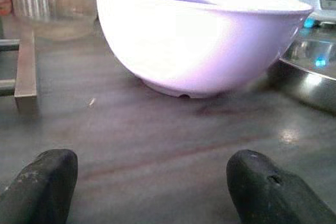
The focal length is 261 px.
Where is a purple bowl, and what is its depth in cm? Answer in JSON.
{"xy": [199, 40], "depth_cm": 13.3}
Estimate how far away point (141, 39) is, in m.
0.144
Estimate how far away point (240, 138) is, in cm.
14.2
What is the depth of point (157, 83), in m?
0.170
